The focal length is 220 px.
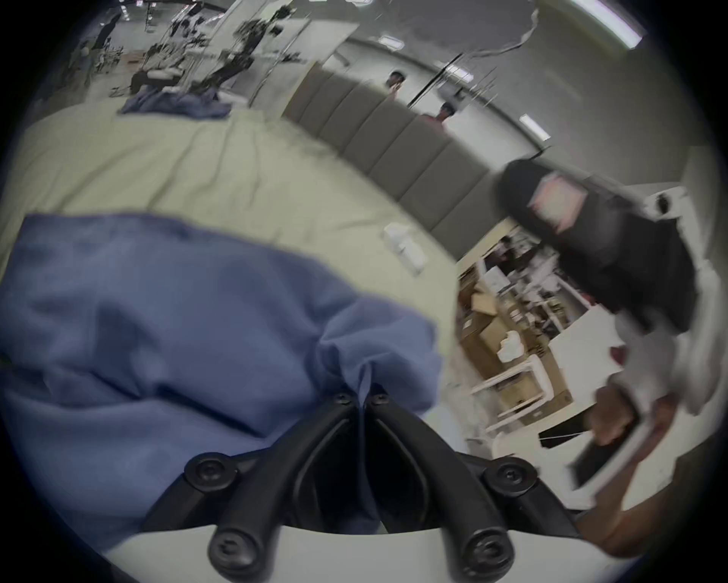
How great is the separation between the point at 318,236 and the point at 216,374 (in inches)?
8.37

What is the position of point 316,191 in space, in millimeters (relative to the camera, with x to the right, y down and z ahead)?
(-87, -184, 361)

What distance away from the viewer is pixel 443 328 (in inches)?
12.67

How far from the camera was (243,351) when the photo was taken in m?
0.106

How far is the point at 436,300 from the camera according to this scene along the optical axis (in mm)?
378

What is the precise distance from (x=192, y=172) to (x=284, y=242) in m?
0.165

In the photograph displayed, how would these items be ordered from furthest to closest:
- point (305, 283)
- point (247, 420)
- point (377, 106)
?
1. point (377, 106)
2. point (305, 283)
3. point (247, 420)

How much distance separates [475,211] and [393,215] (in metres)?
0.308

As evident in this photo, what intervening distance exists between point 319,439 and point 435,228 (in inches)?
30.40

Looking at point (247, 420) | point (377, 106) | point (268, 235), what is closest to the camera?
point (247, 420)

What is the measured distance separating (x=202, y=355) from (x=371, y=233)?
343 millimetres

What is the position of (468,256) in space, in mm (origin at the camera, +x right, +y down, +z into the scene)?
(379, -132, 715)

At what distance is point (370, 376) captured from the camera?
111mm

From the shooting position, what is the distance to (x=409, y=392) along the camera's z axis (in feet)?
0.386

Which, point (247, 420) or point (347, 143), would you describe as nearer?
point (247, 420)

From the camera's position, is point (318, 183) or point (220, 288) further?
point (318, 183)

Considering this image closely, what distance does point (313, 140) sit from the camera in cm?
66.7

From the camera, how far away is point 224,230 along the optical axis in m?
0.173

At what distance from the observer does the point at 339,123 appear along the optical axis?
0.707 meters

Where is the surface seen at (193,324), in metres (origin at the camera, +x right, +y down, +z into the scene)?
(-0.098, 0.018, 0.098)

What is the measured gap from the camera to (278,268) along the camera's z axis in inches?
5.58

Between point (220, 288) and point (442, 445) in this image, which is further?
point (220, 288)

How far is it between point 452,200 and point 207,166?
27.87 inches
